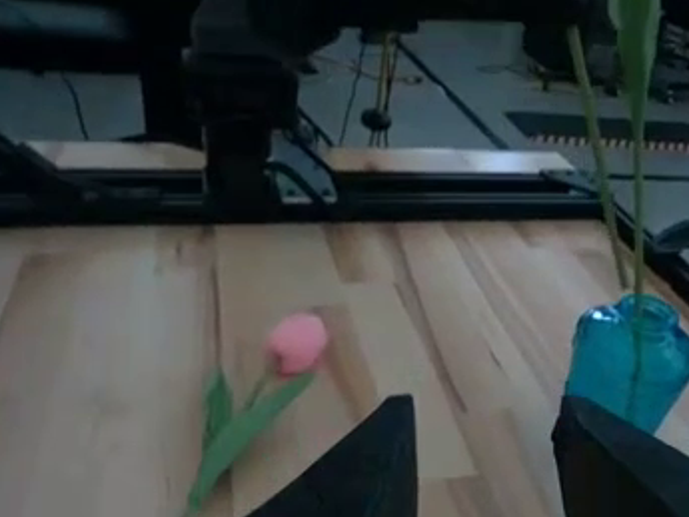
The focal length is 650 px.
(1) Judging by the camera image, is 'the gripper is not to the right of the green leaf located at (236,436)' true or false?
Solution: False
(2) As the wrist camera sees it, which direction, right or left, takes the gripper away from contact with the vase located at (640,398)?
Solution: Left
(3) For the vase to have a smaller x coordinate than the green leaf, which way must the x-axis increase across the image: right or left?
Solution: Left
